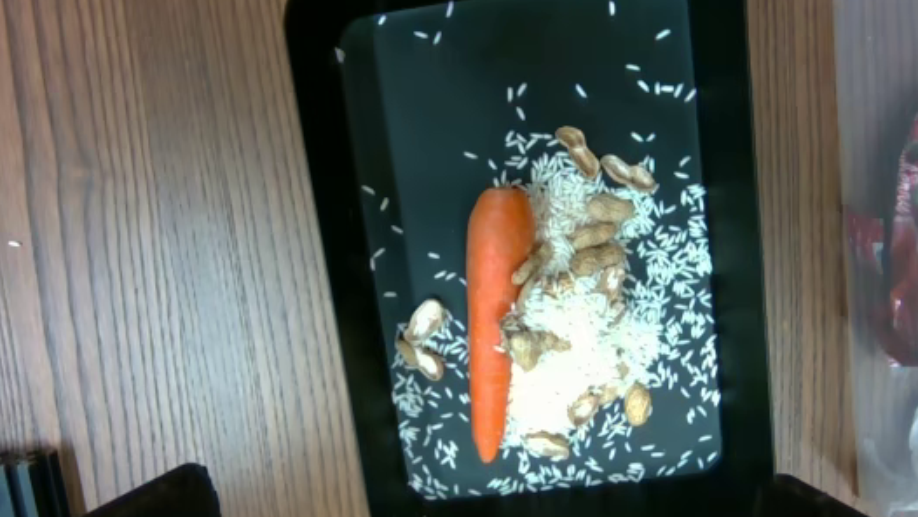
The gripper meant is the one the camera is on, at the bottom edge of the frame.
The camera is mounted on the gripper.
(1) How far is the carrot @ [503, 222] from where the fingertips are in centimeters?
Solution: roughly 17.3 cm
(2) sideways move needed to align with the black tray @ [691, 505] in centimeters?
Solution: right 10.6 cm
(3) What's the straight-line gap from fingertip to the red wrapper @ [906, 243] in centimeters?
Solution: roughly 23.9 cm
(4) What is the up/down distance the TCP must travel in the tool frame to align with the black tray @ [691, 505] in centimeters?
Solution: down 15.2 cm
